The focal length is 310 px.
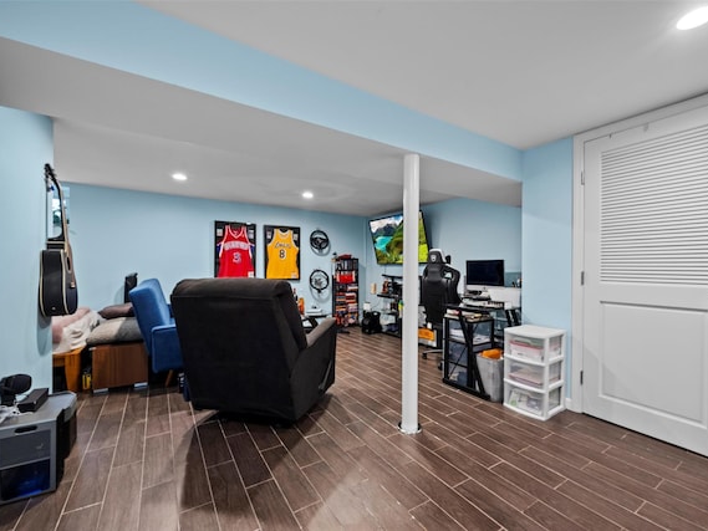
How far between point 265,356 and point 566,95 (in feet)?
9.09

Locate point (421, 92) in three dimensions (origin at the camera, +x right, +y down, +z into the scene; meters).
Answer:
(0.47, -1.19, 2.10)

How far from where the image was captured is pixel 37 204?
7.05 ft

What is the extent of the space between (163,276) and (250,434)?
3.71 meters

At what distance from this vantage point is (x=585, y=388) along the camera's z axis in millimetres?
2571

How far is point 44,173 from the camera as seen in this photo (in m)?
2.25

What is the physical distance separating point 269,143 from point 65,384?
317cm

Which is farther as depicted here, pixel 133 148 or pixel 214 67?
pixel 133 148

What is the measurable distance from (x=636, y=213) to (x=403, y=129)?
1.91 metres

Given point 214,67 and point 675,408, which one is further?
point 675,408

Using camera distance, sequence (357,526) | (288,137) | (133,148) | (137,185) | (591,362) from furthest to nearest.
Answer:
(137,185)
(133,148)
(591,362)
(288,137)
(357,526)

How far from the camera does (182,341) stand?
93.9 inches

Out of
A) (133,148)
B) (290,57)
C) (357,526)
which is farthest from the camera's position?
(133,148)

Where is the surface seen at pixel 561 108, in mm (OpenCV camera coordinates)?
(1548, -1164, 2227)

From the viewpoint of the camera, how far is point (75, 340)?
323cm

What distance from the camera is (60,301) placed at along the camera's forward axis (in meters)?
2.19

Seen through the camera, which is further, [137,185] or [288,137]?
[137,185]

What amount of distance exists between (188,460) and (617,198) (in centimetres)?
369

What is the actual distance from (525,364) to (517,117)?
6.83 feet

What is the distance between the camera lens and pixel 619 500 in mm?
1601

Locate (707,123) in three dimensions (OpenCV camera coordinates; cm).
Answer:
(237, -95, 196)

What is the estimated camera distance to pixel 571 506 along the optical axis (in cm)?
157

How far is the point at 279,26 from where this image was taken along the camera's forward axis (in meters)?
1.56
